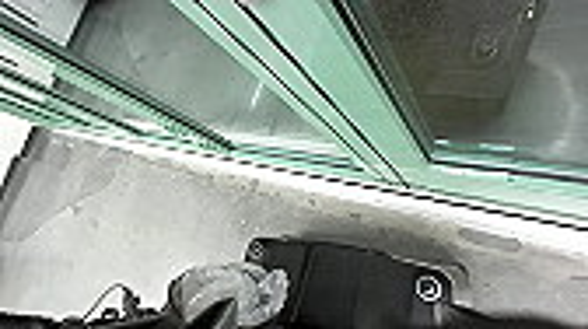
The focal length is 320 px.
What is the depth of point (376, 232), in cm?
109.1
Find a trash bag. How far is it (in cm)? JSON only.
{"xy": [236, 281], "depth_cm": 71.7}
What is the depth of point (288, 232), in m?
1.278
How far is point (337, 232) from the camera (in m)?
1.167
